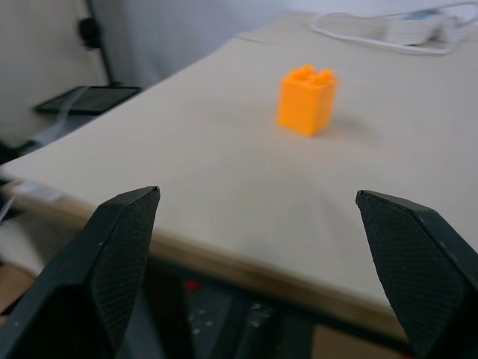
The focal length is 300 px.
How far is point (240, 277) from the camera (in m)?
0.155
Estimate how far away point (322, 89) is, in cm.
21.5
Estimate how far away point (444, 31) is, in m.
0.471
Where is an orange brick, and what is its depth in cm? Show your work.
Pixel: (306, 99)
Endpoints: (300, 133), (312, 65)
Apparent size = √((312 - 300)² + (133 - 65)²) = 69 px
Real size ≈ 5.5 cm
Depth = focal length × real size / apparent size = 300 × 5.5 / 69 = 23.9 cm
